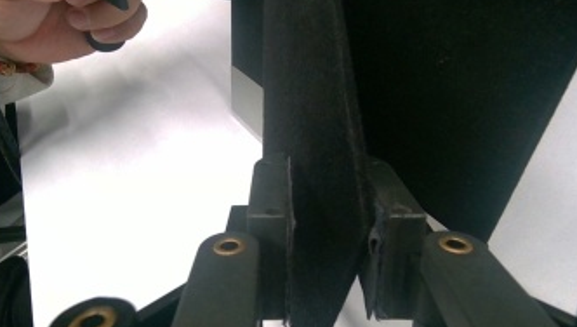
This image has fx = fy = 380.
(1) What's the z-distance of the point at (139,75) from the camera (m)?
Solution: The point at (139,75) lies at roughly 0.293 m from the camera.
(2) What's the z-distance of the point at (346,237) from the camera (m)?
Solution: The point at (346,237) lies at roughly 0.078 m from the camera.
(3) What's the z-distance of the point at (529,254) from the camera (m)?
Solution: The point at (529,254) lies at roughly 0.127 m from the camera.
